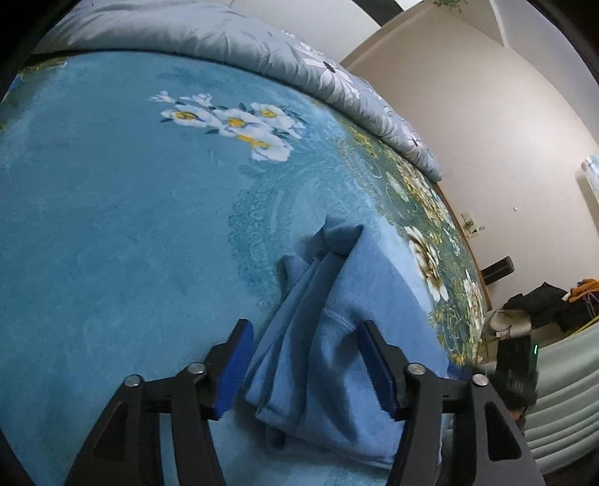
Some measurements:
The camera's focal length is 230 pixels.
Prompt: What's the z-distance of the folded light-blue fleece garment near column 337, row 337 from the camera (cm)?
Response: About 11.9 centimeters.

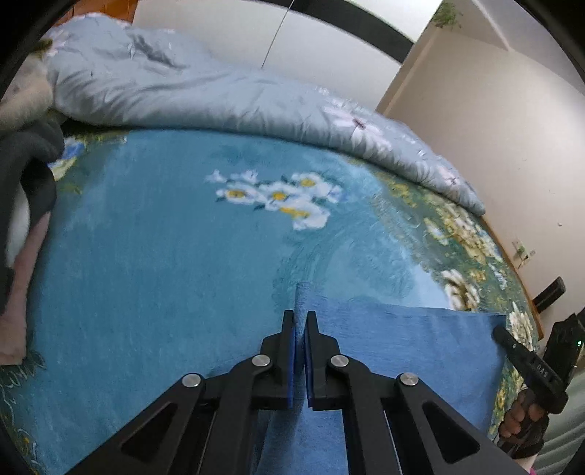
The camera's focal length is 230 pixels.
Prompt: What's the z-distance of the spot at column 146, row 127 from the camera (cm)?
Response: About 31.7 centimeters.

